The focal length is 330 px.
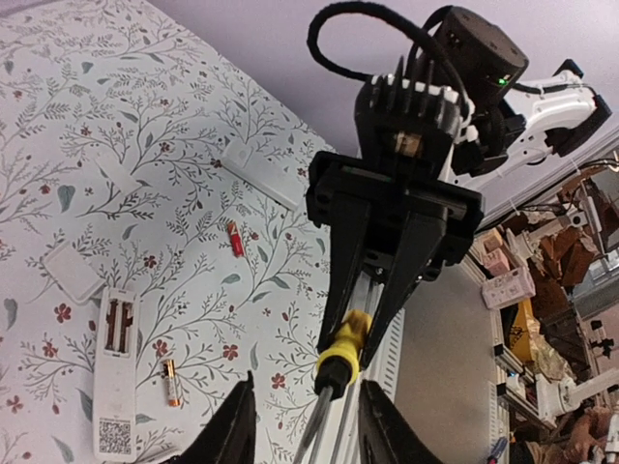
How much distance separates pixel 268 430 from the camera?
291 mm

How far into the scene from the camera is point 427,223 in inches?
5.98

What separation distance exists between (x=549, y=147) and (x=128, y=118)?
576mm

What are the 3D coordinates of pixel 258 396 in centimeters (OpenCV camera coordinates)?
(-4.9, 17.4, 30.6)

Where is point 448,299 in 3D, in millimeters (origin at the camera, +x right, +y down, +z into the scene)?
(307, 155, 660)

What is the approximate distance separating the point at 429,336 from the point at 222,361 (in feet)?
1.292

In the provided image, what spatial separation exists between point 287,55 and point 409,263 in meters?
0.579

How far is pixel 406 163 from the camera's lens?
0.494 feet

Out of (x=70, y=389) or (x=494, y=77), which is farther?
(x=70, y=389)

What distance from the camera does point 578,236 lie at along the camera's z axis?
309.3 centimetres

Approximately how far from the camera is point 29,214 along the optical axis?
0.240 m

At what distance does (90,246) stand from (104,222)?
3.2 cm

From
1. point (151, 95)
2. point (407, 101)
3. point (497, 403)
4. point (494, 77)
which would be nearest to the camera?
point (407, 101)

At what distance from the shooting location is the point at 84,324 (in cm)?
23.5

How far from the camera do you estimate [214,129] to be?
467mm

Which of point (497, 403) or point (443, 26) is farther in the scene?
point (497, 403)

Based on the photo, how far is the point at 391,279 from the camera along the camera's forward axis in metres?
0.149

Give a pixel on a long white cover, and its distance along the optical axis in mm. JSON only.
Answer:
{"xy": [259, 174], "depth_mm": 463}

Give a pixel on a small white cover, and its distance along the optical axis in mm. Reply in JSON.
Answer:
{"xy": [73, 270], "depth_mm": 249}
